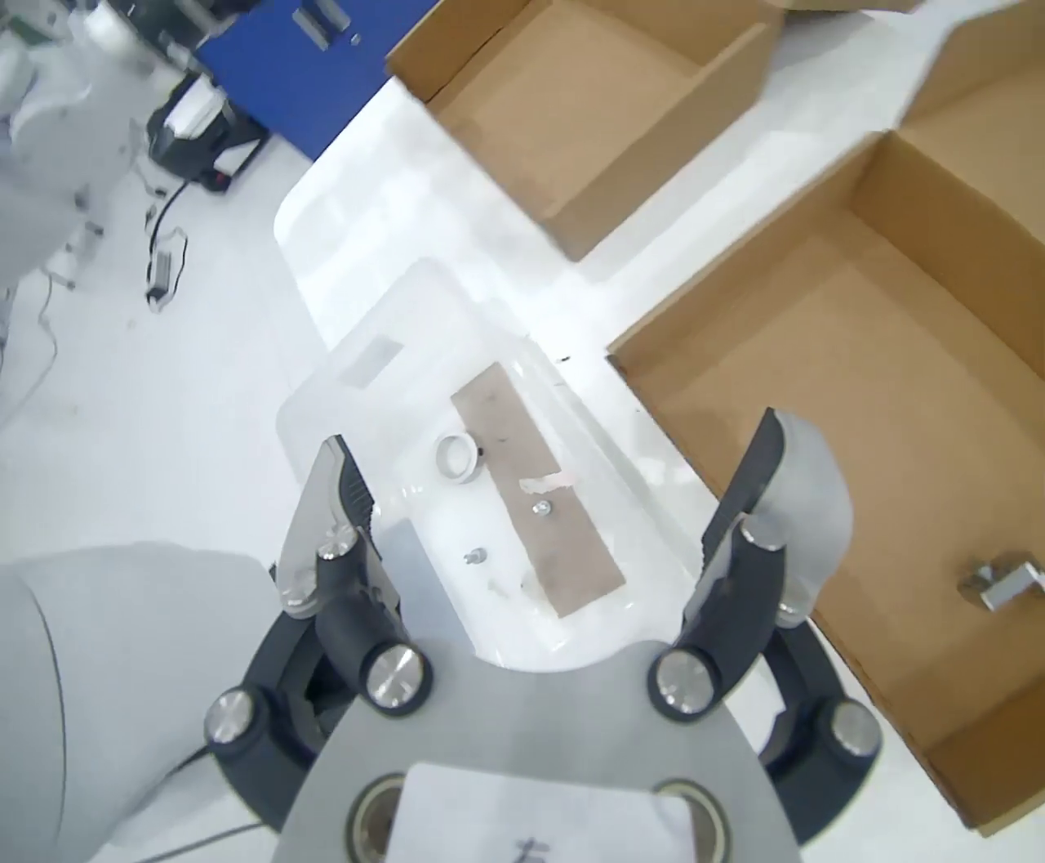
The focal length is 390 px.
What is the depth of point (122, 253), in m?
2.138
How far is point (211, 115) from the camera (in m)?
1.433
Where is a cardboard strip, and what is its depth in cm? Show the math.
Position in the image: (572, 547)
Edges: (467, 383), (593, 601)
Size in pixels = sqrt((593 - 467)^2 + (601 - 383)^2) = 252 px
Real size: about 21.3 cm
Depth = focal length * real size / size in pixels = 390 * 21.3 / 252 = 33.0 cm
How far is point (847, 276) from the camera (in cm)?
26.7
